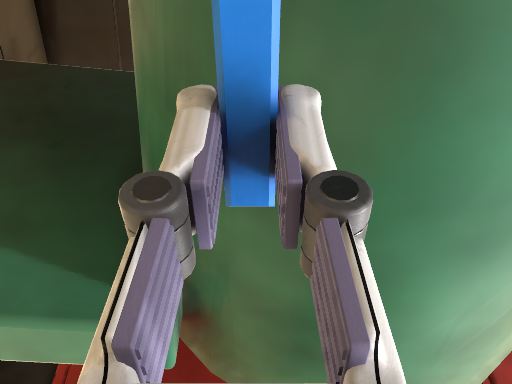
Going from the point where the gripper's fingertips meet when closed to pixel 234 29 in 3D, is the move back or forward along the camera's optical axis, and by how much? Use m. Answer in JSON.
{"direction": "back", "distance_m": 0.025}

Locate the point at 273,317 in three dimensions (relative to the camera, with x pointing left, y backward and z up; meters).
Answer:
(-0.012, -0.311, -0.084)

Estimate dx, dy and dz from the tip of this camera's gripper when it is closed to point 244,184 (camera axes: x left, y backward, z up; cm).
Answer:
(0.1, -0.9, -1.1)

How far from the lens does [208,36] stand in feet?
0.708

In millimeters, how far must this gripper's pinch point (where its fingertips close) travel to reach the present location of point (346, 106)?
75

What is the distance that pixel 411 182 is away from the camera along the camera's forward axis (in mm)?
211

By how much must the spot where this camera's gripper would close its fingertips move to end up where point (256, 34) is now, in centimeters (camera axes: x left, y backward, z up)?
(-0.2, 2.4, 2.5)

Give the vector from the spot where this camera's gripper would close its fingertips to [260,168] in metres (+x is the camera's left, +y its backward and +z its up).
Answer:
(-0.003, -0.004, -0.006)

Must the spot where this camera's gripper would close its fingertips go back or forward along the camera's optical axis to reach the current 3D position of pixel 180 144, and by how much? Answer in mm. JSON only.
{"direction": "back", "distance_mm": 19}

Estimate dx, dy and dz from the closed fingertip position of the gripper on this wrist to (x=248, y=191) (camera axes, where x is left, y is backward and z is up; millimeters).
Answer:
(0, -11, -13)

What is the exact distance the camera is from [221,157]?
13.5 cm

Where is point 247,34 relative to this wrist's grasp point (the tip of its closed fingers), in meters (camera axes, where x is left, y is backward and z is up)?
(0.000, 0.024, 0.025)

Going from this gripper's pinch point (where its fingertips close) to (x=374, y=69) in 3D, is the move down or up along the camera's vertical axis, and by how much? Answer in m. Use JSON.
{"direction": "up", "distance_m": 0.035}

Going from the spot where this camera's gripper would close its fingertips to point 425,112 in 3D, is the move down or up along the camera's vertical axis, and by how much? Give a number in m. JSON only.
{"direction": "up", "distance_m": 0.019}

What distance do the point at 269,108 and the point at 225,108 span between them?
1.2 cm

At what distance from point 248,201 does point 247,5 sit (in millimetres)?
62

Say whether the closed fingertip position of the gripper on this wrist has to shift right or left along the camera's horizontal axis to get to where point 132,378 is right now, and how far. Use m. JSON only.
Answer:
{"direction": "left", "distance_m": 0.019}

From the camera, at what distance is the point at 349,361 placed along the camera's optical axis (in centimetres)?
7.9

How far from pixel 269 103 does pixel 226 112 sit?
0.012 meters

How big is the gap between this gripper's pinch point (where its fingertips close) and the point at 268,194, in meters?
0.019
